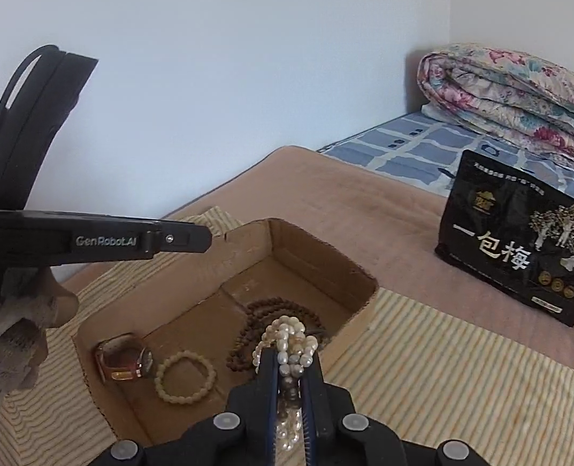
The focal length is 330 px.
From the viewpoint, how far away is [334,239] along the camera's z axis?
0.460 metres

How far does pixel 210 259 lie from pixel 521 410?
37.2 centimetres

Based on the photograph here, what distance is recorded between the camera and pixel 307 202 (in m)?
0.545

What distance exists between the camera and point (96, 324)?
0.908ft

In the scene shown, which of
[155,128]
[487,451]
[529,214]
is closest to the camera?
[487,451]

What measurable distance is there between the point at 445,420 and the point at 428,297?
15.8cm

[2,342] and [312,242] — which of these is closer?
[2,342]

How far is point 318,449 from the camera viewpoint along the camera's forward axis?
2.47 inches

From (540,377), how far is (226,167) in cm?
60.0

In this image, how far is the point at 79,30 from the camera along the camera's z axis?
1.032ft

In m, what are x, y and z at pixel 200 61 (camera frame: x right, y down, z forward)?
(-0.140, -0.289, 0.483)

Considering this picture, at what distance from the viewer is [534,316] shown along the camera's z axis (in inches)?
12.72

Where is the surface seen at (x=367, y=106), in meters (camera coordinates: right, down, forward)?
(0.236, -0.379, 0.910)

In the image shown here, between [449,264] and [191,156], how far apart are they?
0.445 metres

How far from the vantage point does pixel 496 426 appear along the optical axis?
22.0 centimetres

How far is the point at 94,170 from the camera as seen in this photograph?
0.421 metres

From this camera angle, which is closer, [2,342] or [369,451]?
[369,451]

